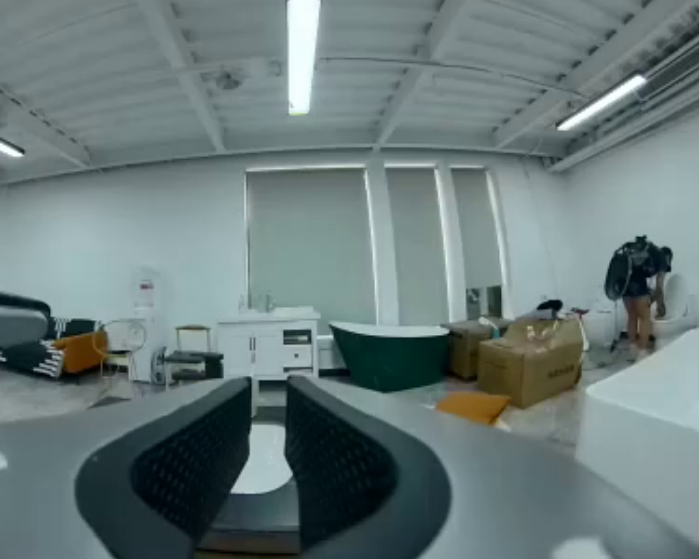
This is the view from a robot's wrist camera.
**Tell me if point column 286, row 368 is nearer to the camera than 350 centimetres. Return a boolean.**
True

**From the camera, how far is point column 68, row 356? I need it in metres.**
It's roughly 1.966 metres from the lens.

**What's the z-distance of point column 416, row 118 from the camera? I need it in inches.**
Around 118.8 inches.

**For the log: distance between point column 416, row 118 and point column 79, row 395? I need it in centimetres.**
Estimated: 463.2 centimetres.

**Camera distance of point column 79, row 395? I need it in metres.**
Roughly 1.798 metres from the viewpoint.

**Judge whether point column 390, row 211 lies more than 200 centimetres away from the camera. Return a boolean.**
True

